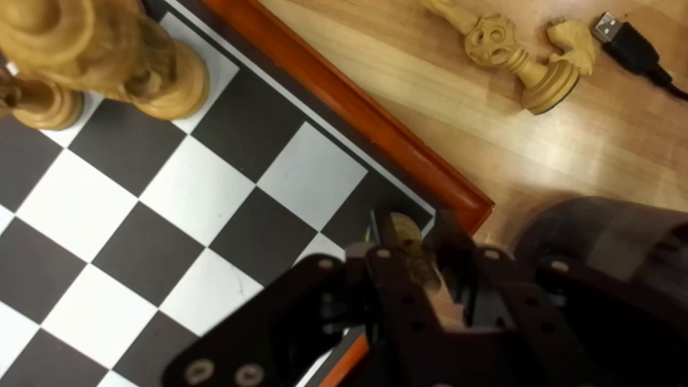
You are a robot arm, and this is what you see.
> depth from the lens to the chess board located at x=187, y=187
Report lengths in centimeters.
about 19.2 cm
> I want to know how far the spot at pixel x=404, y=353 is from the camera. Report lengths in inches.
about 3.0 in
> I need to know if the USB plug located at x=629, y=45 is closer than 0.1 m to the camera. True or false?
false
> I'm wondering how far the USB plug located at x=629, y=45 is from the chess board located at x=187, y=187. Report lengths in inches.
about 9.8 in
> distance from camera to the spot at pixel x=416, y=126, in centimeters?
about 22.0 cm
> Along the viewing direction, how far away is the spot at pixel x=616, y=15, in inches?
about 8.9 in
